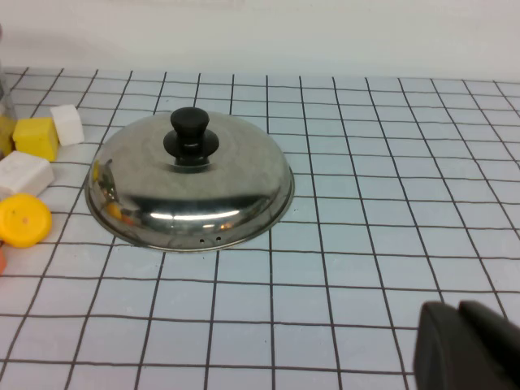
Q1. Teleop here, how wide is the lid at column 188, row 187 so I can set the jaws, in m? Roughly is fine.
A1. I'd estimate 0.14 metres.

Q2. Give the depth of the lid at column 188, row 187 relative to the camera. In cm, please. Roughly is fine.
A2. It's about 46 centimetres away.

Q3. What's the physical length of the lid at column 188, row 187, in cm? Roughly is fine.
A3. 20 centimetres, roughly.

